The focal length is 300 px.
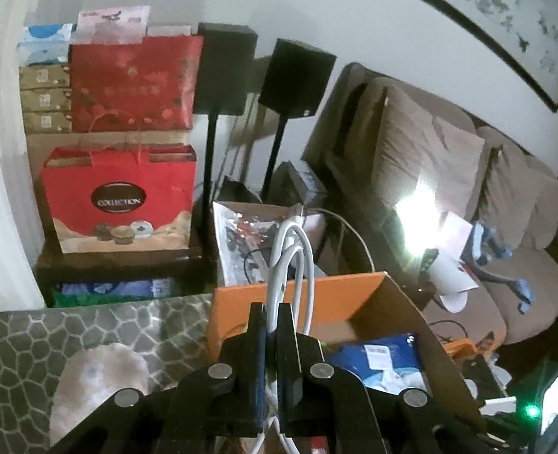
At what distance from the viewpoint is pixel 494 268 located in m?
1.03

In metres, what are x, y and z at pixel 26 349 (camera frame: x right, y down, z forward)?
(-0.308, 0.147, 0.247)

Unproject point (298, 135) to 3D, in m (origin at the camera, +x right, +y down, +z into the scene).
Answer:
(0.076, -0.354, 1.126)

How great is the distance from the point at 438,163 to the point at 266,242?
0.67 m

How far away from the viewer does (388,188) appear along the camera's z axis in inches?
35.23

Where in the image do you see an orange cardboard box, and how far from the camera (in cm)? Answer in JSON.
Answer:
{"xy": [349, 295], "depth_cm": 39.0}

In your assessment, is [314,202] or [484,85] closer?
[314,202]

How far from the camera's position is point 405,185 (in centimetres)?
89.6

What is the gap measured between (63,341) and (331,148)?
1038 millimetres

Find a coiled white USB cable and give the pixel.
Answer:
(276, 285)

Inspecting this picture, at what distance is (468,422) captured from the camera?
0.24m

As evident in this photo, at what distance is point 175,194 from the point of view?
0.61 meters

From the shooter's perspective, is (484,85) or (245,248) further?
(484,85)

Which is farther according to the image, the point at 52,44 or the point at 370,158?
the point at 370,158

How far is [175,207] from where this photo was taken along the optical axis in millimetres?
627

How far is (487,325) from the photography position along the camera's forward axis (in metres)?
0.79

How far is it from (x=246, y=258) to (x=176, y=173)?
0.857 feet

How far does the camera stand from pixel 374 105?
920mm

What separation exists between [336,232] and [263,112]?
513 millimetres
